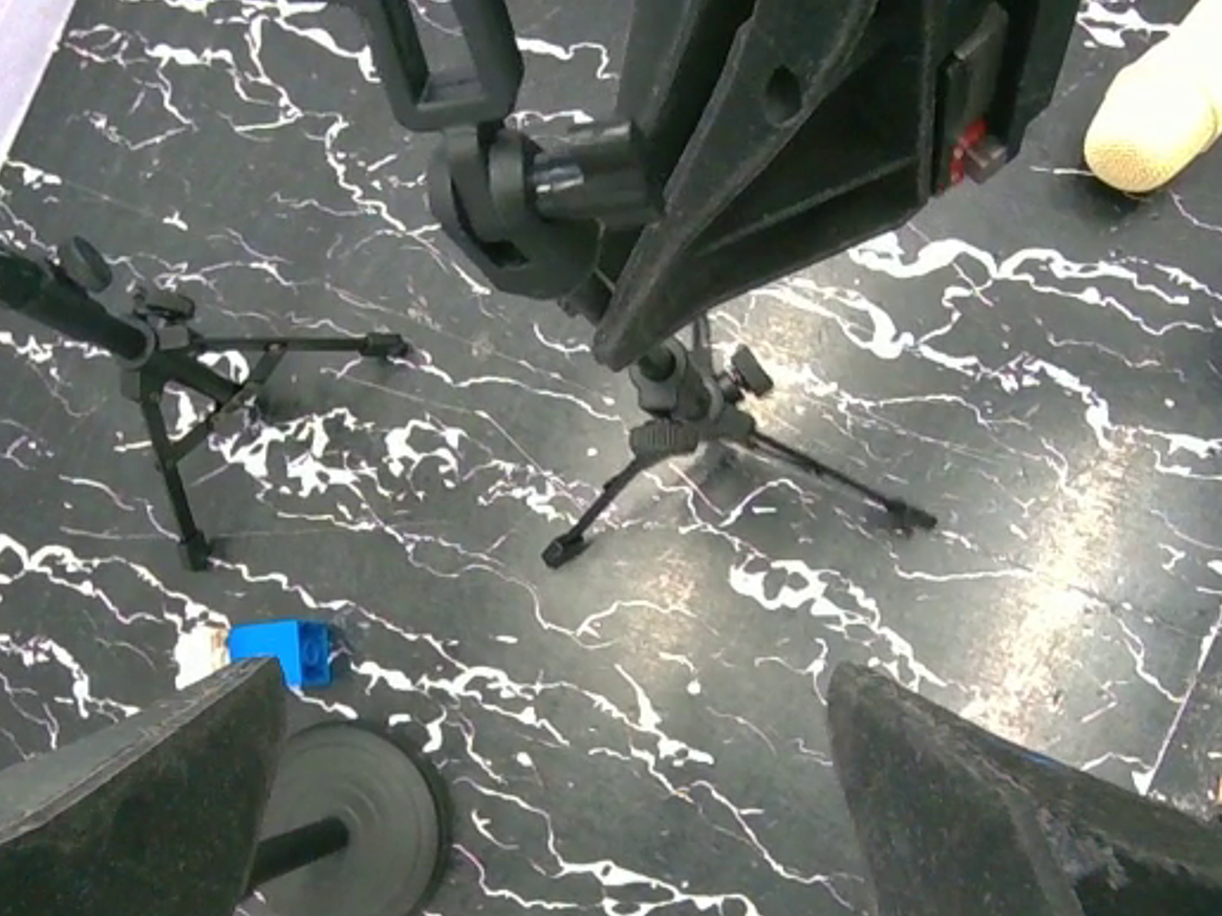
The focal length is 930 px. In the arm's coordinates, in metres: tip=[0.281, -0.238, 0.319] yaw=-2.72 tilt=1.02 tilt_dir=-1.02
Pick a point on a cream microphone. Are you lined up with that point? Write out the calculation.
Cream microphone: pixel (1166, 105)
Where the gripper would land if it went straight down: (689, 689)
Error right in the picture ~ 0.207 m
Error up in the picture ~ 0.241 m
Picture right, in the arm's axes = (cos(yaw), sin(yaw)) = (cos(-2.72), sin(-2.72)) = (-0.912, -0.409)
Picture up, in the arm's axes = (-sin(yaw), cos(yaw)) = (0.409, -0.912)
Move = error right * picture right + error up * picture up = 0.207 * (-0.912, -0.409) + 0.241 * (0.409, -0.912) = (-0.090, -0.304) m
New position = tip + move = (0.281, -0.238) + (-0.090, -0.304) = (0.191, -0.542) m
Length of the move = sqrt((-0.090)**2 + (-0.304)**2) = 0.317 m
Lined up (within 0.02 m)? 0.317 >= 0.02, so no
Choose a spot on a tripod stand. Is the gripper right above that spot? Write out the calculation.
Tripod stand: pixel (691, 397)
Where the gripper would land if it went straight down: (689, 689)
Error right in the picture ~ 0.011 m
Error up in the picture ~ 0.107 m
Picture right, in the arm's axes = (cos(yaw), sin(yaw)) = (cos(-2.72), sin(-2.72)) = (-0.912, -0.409)
Picture up, in the arm's axes = (-sin(yaw), cos(yaw)) = (0.409, -0.912)
Move = error right * picture right + error up * picture up = 0.011 * (-0.912, -0.409) + 0.107 * (0.409, -0.912) = (0.034, -0.102) m
New position = tip + move = (0.281, -0.238) + (0.034, -0.102) = (0.315, -0.340) m
Length of the move = sqrt(0.034**2 + (-0.102)**2) = 0.108 m
Lined up (within 0.02 m)? 0.108 >= 0.02, so no
